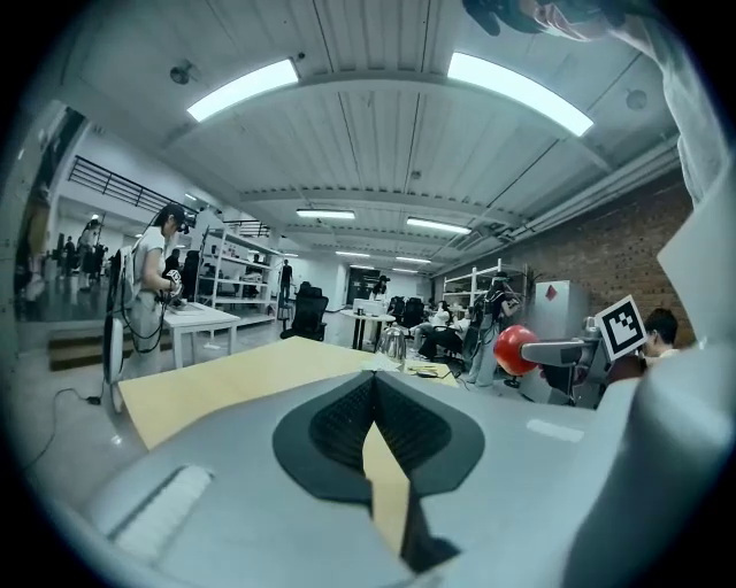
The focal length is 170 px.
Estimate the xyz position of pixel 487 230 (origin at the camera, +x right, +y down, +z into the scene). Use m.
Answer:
(2.383, -1.178, 3.039)

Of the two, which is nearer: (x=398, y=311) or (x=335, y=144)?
(x=335, y=144)

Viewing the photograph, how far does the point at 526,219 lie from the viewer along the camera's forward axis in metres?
2.319

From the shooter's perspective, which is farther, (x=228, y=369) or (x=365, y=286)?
(x=365, y=286)

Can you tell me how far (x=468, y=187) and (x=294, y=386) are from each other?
3.003m

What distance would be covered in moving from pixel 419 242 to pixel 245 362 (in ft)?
14.723

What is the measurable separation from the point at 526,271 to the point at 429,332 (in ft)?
7.030

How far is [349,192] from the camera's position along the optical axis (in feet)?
8.927

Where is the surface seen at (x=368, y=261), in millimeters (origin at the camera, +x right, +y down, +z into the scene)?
(-40, -806, 5152)

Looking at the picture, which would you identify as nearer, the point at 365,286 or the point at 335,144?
the point at 335,144

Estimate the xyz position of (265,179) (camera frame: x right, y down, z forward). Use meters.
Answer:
(-1.828, -1.894, 2.458)

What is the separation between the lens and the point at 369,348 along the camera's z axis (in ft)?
10.493

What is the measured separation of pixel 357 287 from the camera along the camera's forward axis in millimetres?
5416

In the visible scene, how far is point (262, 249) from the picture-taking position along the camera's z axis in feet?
11.691

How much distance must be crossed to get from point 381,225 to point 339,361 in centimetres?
387.3

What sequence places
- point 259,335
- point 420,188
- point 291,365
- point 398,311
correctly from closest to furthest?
point 291,365
point 420,188
point 259,335
point 398,311

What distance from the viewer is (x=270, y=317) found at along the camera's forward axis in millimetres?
3883

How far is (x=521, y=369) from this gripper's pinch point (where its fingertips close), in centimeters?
24.2

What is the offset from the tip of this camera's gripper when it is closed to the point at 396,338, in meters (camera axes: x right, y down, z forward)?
(0.116, 0.185, 0.683)

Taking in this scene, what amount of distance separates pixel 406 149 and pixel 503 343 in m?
2.298

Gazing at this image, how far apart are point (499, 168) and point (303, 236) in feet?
15.990

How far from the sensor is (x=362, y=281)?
5.382 m

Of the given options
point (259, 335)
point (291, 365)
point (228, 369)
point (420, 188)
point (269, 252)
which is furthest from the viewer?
point (269, 252)

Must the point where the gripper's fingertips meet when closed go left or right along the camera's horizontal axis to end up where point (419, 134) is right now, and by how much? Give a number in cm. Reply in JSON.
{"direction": "right", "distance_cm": 51.9}

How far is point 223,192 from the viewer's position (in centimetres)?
245.1

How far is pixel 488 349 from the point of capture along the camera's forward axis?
78.40 inches

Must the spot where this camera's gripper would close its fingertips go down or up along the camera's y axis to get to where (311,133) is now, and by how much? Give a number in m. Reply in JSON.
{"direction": "up", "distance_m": 1.844}
